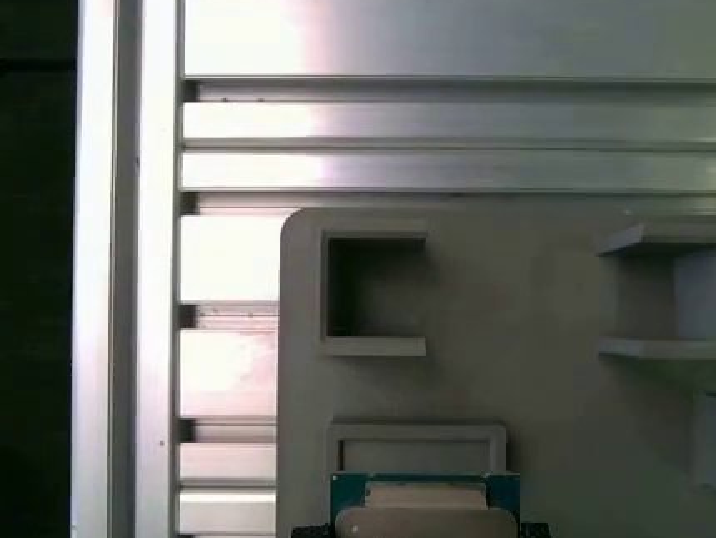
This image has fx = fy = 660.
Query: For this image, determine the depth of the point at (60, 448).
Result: roughly 106.0 cm
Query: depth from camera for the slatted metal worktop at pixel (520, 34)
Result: roughly 23.5 cm
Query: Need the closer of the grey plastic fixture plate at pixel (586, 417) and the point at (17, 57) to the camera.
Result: the grey plastic fixture plate at pixel (586, 417)
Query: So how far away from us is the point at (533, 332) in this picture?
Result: roughly 22.2 cm
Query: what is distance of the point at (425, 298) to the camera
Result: roughly 22.4 cm
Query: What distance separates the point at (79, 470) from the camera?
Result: roughly 23.1 cm
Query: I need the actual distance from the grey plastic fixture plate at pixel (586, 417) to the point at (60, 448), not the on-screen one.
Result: roughly 103.4 cm
